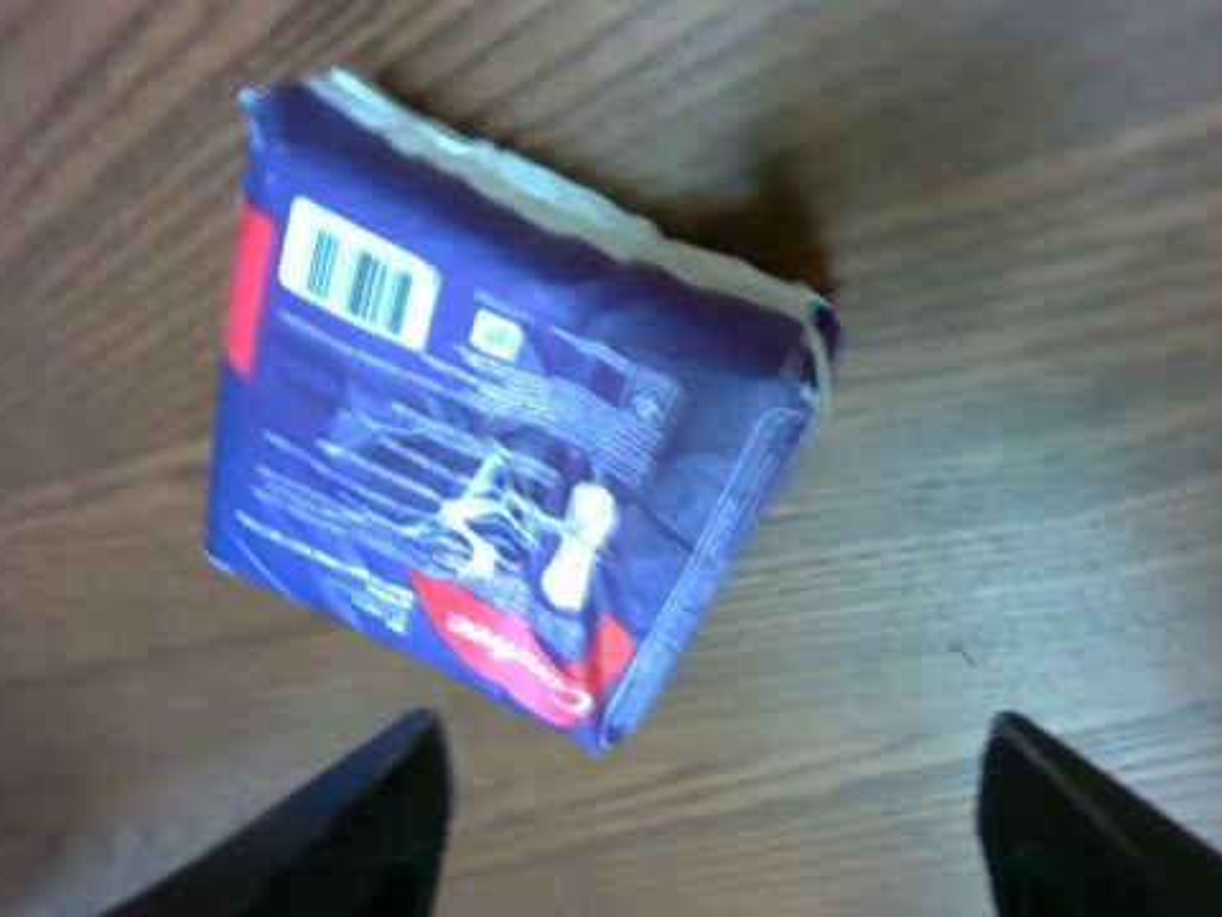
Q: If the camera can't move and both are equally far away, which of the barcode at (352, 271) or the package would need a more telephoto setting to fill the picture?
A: The barcode.
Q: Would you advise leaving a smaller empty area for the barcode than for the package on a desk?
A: Yes.
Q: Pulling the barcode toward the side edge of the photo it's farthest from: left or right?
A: Right.
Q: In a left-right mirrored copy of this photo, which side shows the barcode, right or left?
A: Right.
